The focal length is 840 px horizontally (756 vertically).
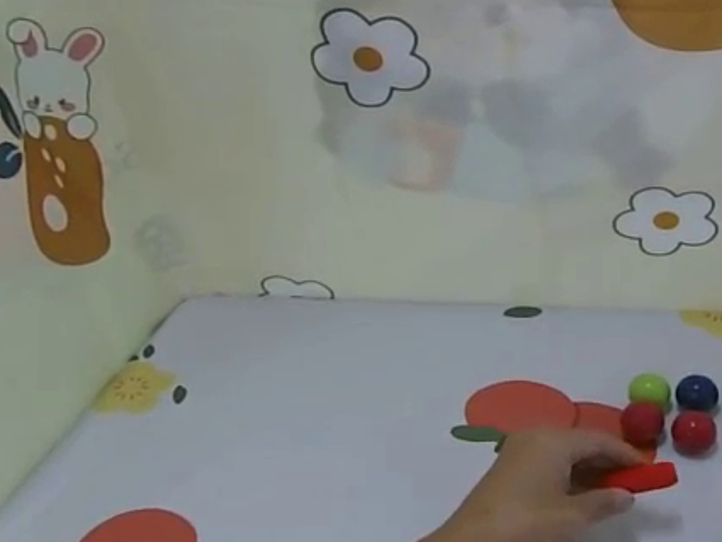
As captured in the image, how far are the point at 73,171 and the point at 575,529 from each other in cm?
49.8

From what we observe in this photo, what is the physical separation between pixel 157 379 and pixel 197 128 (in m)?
0.247

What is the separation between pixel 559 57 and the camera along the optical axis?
0.603m

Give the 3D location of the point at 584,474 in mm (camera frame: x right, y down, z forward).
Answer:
(149, 152, 553)

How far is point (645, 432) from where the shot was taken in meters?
0.629

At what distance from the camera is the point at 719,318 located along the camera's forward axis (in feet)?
2.451

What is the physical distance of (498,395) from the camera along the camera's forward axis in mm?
701

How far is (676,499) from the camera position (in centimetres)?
58.3

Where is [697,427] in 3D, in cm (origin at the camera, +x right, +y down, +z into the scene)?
(25.1, 13.3, 60.0)

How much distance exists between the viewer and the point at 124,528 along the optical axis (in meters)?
0.666

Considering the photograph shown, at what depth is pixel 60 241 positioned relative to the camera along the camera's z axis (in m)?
0.701

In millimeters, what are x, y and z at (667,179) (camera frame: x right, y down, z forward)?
(252, -83, 656)

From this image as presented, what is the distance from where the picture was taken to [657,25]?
56.0cm

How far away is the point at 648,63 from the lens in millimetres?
582
